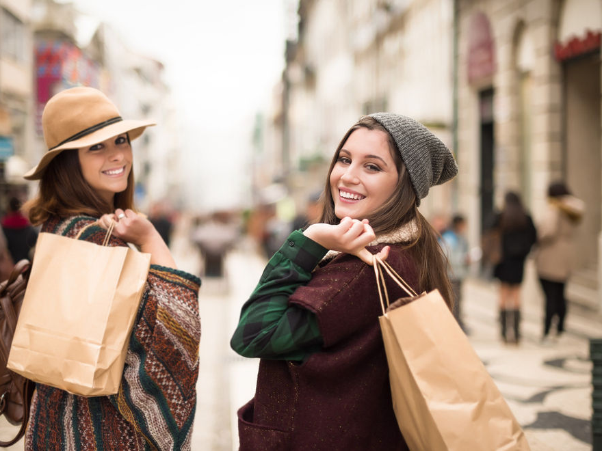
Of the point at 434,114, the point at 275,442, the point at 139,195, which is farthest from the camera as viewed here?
the point at 139,195

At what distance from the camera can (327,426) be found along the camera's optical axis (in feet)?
6.30

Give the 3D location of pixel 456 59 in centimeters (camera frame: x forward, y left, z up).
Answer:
(1769, -391, 417)

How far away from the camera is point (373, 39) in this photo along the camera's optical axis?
28.1 m

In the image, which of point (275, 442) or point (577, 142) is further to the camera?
point (577, 142)

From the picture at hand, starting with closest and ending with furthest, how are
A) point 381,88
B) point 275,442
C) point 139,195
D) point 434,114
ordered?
1. point 275,442
2. point 434,114
3. point 381,88
4. point 139,195

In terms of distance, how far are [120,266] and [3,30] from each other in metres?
27.1

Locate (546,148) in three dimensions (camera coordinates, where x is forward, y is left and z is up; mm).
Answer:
(12639, -4392, 1379)

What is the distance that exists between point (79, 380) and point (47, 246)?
456mm

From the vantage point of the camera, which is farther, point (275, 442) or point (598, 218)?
point (598, 218)

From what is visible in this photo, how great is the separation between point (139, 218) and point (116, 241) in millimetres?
114

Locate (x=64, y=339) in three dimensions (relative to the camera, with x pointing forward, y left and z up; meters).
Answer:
(2.13, 0.72, -0.35)

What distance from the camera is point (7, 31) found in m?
26.5

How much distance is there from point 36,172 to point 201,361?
562 cm

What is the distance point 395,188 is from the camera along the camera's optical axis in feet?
6.91

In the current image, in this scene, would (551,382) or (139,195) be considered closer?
(551,382)

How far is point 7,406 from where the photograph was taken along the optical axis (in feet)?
8.56

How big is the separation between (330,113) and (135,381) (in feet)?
124

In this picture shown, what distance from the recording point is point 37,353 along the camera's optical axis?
7.13 ft

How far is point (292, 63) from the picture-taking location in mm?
61122

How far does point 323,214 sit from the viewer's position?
2375 mm

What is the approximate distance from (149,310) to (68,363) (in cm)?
29

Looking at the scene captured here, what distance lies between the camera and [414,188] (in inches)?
83.2
